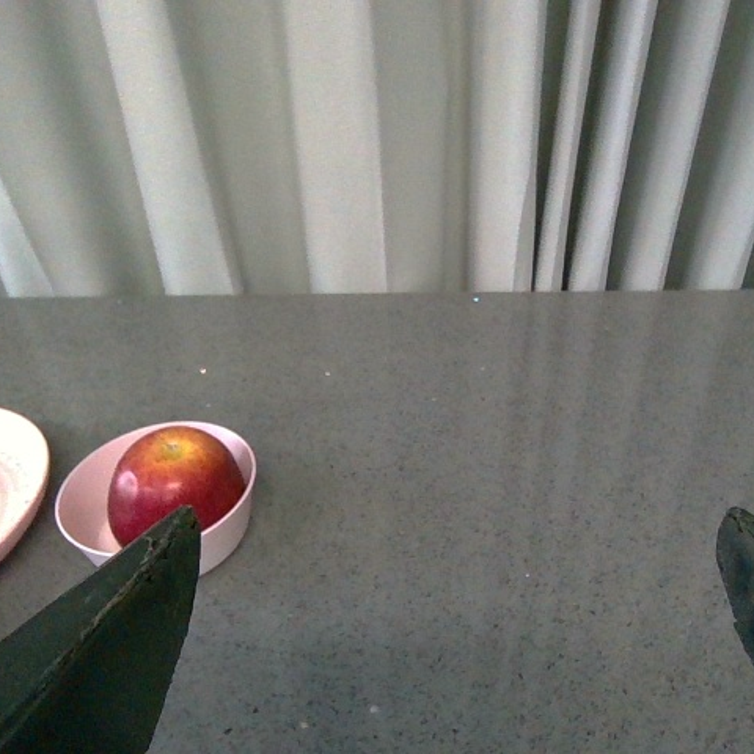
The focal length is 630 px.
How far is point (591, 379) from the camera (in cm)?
57.5
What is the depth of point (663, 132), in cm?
61.6
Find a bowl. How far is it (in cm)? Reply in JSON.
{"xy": [80, 506], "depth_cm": 39.4}
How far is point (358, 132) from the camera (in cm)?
61.3
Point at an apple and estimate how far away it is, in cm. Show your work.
Position in the image: (178, 467)
Edges: (108, 492), (240, 468)
Size in pixels = sqrt((240 - 108)^2 + (492 - 468)^2) = 134 px
True size: about 7.6 cm
Distance from the camera = focal length * true size / size in pixels = 630 * 7.6 / 134 = 35.7 cm
